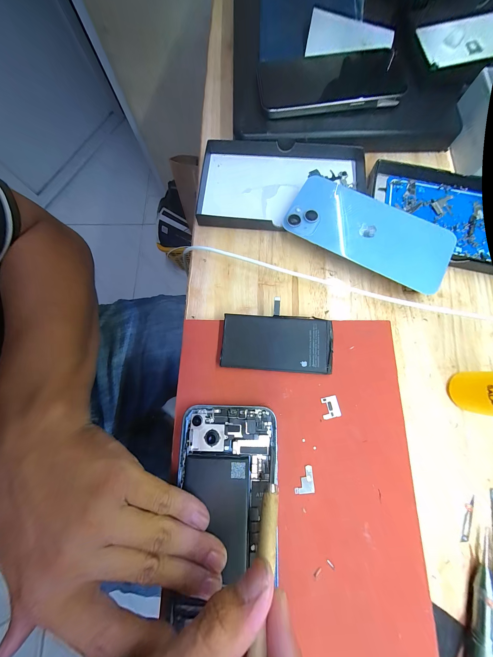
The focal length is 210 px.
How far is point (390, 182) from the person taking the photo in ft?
0.75

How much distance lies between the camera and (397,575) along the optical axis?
0.15 meters

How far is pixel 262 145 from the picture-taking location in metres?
0.24

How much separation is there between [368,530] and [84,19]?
55.43 inches

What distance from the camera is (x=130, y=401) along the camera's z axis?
0.30 m

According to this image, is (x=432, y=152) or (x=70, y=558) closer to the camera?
(x=70, y=558)

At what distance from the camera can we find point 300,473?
169 mm

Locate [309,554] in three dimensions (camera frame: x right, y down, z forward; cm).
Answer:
(4.8, 17.0, 15.8)

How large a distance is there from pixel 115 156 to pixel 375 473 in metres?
1.43

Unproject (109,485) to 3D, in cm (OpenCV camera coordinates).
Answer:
(-8.7, 9.9, 13.3)

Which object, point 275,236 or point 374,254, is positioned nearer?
point 374,254

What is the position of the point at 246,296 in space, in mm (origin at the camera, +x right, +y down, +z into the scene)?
(0, -32, 212)

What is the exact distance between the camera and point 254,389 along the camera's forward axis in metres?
0.18

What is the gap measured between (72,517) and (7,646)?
10.4 centimetres

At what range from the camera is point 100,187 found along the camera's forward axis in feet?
3.80

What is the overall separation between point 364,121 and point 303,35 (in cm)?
13.9

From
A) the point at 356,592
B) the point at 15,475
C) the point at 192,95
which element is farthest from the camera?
the point at 192,95

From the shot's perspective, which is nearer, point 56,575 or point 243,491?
point 56,575

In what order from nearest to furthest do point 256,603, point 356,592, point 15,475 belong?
point 256,603
point 15,475
point 356,592

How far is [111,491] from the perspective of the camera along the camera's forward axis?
0.434ft

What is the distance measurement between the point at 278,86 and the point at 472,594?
1.740ft

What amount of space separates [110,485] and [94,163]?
4.909 feet

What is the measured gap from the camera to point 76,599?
118 mm
